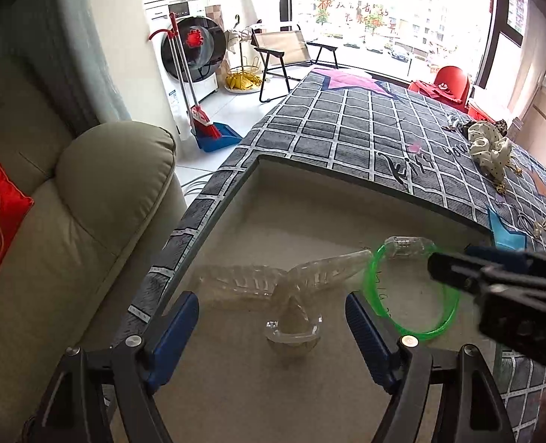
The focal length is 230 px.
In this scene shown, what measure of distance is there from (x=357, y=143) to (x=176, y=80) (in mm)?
1425

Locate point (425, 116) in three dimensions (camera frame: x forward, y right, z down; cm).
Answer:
(31.0, 26.5, -18.7)

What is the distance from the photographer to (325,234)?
0.164 meters

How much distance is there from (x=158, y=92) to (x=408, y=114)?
97.3cm

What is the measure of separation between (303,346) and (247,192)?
0.362 ft

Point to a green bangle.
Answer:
(412, 288)

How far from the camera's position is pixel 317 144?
239 mm

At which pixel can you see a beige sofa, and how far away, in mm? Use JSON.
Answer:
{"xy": [81, 209], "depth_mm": 303}

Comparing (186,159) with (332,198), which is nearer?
(332,198)

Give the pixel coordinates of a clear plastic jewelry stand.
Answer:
(294, 325)

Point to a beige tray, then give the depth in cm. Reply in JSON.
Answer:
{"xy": [344, 186], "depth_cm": 16.2}

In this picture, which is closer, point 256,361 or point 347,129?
point 256,361

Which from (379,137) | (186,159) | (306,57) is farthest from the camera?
(306,57)

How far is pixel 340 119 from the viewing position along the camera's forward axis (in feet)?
0.906

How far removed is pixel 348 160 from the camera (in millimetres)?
223

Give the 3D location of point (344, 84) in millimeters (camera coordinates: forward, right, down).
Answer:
(372, 136, -264)

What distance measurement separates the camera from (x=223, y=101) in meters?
1.564

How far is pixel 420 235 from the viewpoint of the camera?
0.496 ft

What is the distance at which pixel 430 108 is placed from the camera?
33.9cm

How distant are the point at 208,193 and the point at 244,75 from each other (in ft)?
6.094

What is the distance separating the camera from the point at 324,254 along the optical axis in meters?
0.155
